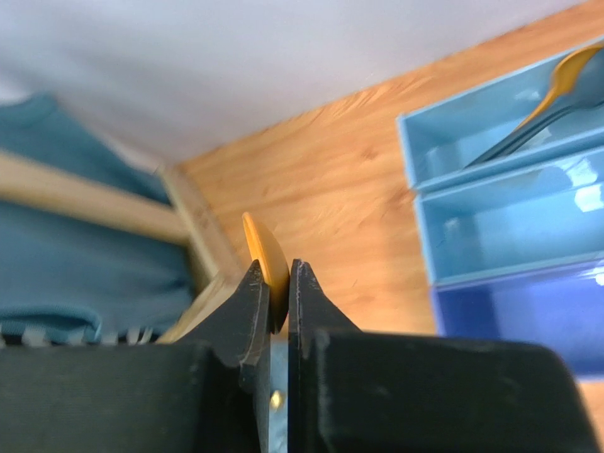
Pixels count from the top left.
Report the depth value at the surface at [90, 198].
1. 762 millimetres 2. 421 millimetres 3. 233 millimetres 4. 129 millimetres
2. 421 millimetres
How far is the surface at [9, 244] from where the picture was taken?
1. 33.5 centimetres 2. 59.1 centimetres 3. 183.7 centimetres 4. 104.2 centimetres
1. 33.5 centimetres
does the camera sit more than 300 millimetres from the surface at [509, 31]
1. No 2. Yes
2. Yes
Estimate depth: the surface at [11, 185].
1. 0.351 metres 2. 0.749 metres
1. 0.351 metres
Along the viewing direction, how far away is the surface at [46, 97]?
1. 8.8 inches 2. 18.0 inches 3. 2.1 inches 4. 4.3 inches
2. 18.0 inches
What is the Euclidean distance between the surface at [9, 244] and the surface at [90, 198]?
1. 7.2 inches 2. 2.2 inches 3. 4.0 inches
3. 4.0 inches
